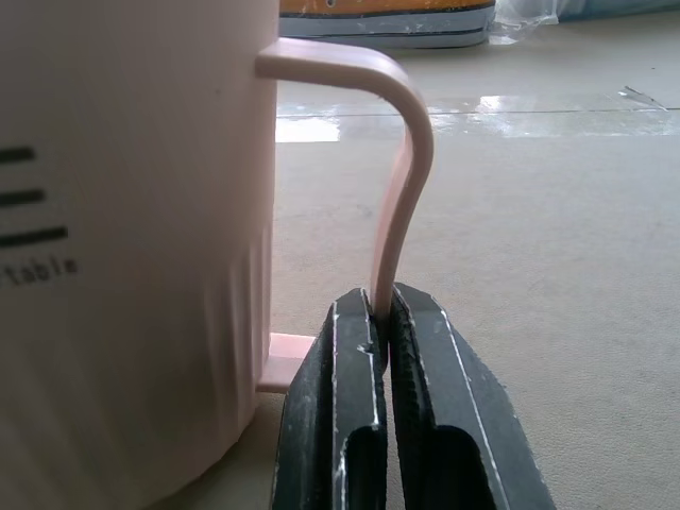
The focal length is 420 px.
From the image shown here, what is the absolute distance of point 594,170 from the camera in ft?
0.681

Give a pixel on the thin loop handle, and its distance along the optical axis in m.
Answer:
(403, 182), 0.073 m

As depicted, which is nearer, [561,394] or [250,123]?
[250,123]

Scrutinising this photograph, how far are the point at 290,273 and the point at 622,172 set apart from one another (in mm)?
172

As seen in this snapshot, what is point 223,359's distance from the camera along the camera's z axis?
8.2cm

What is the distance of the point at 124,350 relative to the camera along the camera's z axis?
6.7 cm

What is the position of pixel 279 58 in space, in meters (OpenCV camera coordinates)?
(-0.008, -0.030, 0.064)

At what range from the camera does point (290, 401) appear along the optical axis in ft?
0.212

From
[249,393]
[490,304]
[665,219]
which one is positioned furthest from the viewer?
[665,219]

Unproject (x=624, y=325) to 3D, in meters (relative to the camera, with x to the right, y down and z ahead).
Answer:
(0.091, 0.022, 0.130)

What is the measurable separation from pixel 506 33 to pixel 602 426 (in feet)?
1.485

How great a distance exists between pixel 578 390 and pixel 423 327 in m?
0.069

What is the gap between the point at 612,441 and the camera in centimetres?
10.1

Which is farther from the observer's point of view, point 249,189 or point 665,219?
point 665,219

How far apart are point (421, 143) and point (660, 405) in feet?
0.326

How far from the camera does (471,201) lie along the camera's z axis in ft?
0.623

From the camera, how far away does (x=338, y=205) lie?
191 mm

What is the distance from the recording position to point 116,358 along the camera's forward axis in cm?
6.7
